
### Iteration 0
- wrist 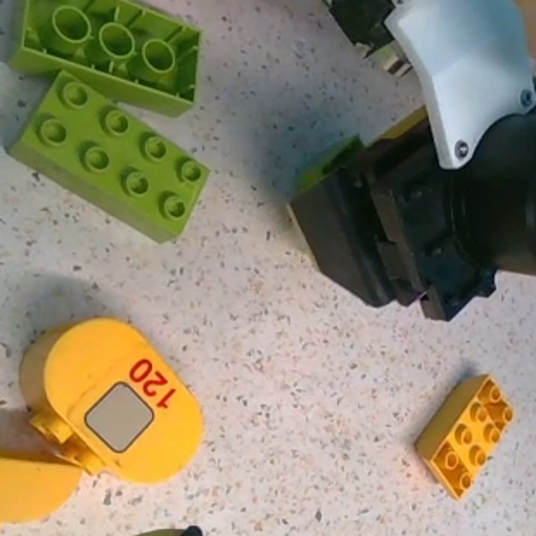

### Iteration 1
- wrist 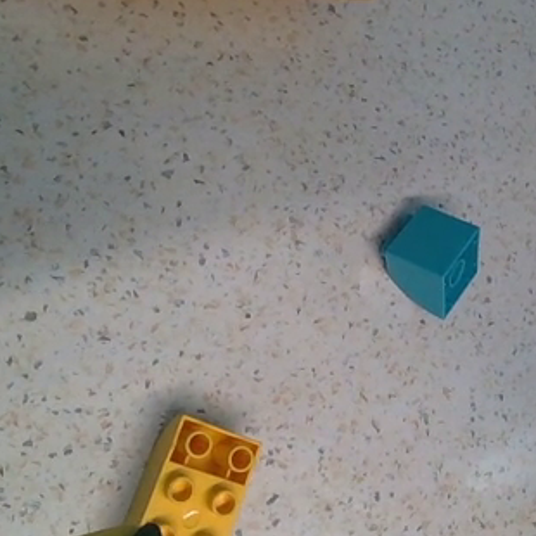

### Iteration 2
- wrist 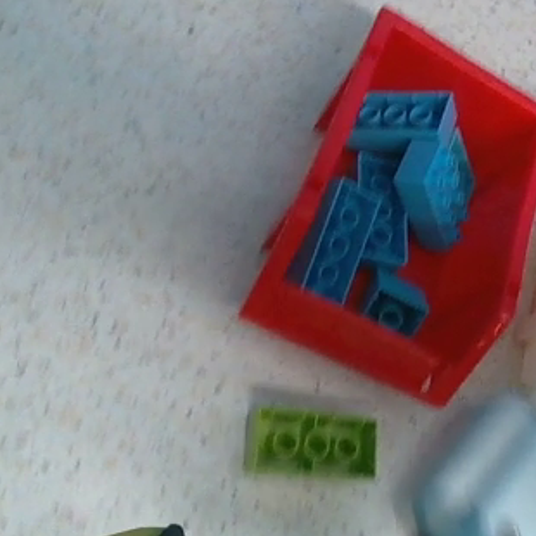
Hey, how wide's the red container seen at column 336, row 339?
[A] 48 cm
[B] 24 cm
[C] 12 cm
C
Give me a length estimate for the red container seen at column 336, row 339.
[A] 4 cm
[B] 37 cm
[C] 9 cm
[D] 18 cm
D
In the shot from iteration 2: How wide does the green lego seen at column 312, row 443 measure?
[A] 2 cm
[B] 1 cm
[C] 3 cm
C
